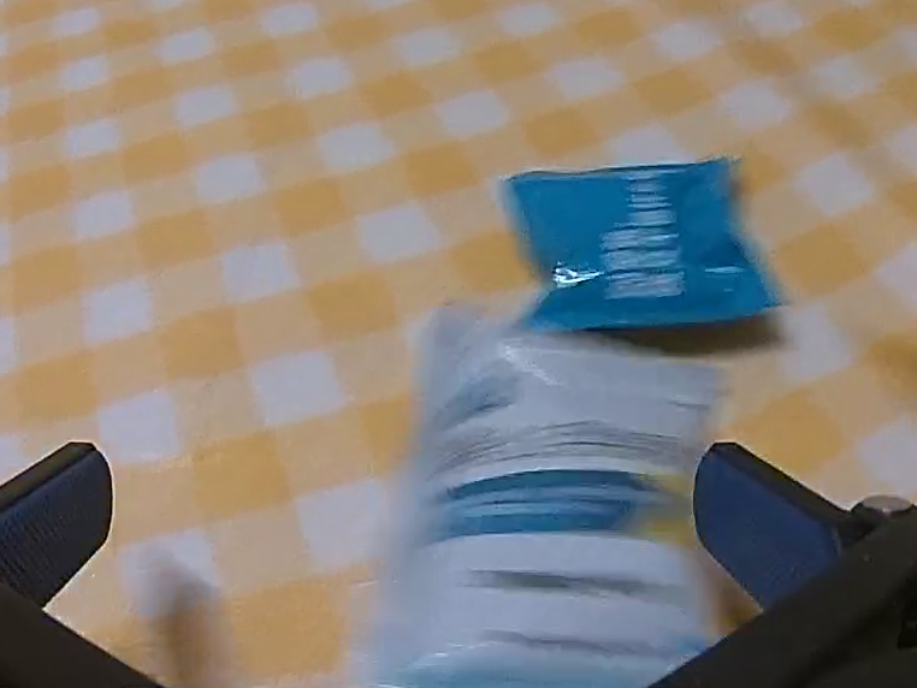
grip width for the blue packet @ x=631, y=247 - 2.1 in
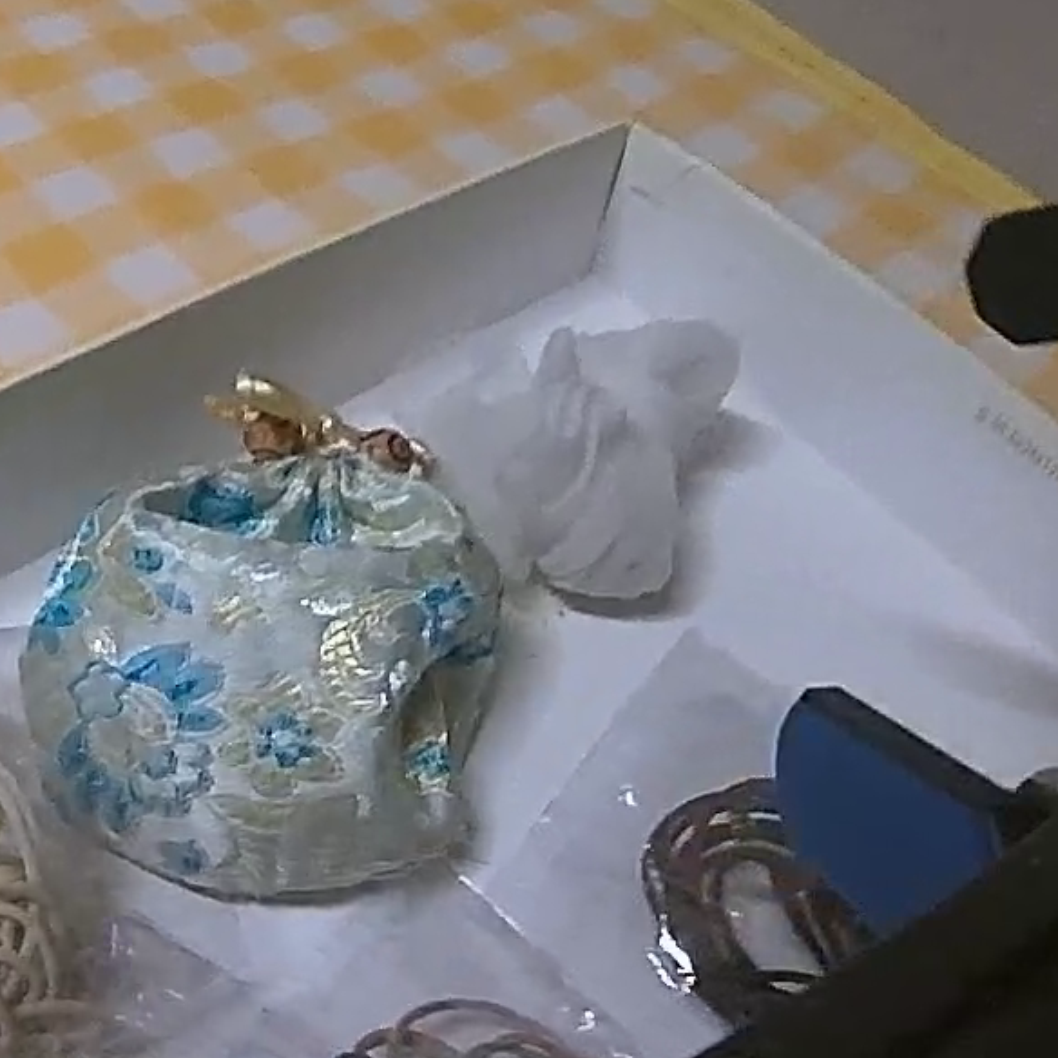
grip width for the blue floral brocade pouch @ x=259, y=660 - 3.3 in
